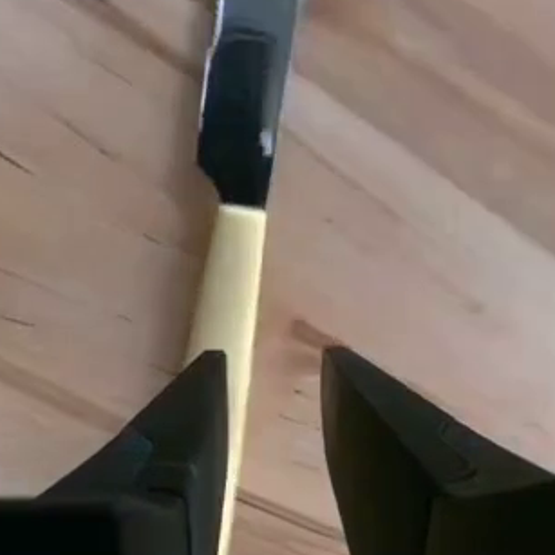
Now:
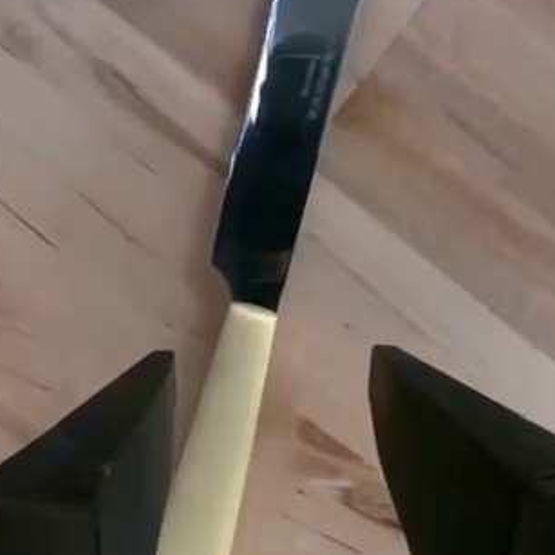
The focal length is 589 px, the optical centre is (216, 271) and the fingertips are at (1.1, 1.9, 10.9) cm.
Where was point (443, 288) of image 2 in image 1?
[417, 174]
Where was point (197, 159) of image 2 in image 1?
[169, 65]
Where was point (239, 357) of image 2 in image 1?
[234, 259]
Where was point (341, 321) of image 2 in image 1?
[324, 216]
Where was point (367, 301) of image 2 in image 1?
[350, 194]
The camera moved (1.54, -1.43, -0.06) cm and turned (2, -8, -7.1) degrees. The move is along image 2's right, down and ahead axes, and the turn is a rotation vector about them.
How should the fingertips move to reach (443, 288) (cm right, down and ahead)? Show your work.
Match in image 1: (417, 174)
Lens distortion: small
Without the rotation = (417, 174) rotated by (-2, 8, 7.1) degrees = (523, 222)
Shift in x = 523 - 443 = 80 px
Pixels from centre = 523 - 216 = 307 px
Depth = (focal length · move right - pixels from centre · move ahead) / shift = (589 · 1.54 - 307 · (-0.06)) / 80 = (907.06 - (-18.42)) / 80 = 925.48 / 80 = 11.6 cm
Right of the camera = (x - centre x) · depth / focal length = (443 - 216) · 11.6 / 589 = 4.5 cm
Down from the camera = (y - centre y) · depth / focal length = (288 - 271) · 11.6 / 589 = 0.3 cm
From the fingertips = (right, down, depth) - fingertips = (4.5, 0.3, 11.6) - (1.1, 1.9, 10.9) = (3.4, -1.6, 0.7) cm
If I closed now, would that point be between the fingertips? maybe
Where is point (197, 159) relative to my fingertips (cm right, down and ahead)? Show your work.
Match in image 1: (169, 65)
Lens distortion: small
Without the rotation = (169, 65) rotated by (-2, 8, 7.1) degrees = (276, 88)
Shift in x = 276 - 197 = 79 px
Pixels from centre = 276 - 216 = 60 px
Depth = (focal length · move right - pixels from centre · move ahead) / shift = (589 · 1.54 - 60 · (-0.06)) / 79 = (907.06 - (-3.6)) / 79 = 910.66 / 79 = 11.5 cm
Right of the camera = (x - centre x) · depth / focal length = (197 - 216) · 11.5 / 589 = -0.4 cm
Down from the camera = (y - centre y) · depth / focal length = (159 - 271) · 11.5 / 589 = -2.2 cm
From the fingertips = (right, down, depth) - fingertips = (-0.4, -2.2, 11.5) - (1.1, 1.9, 10.9) = (-1.5, -4.1, 0.6) cm
If I closed now, would that point be between the fingertips? no
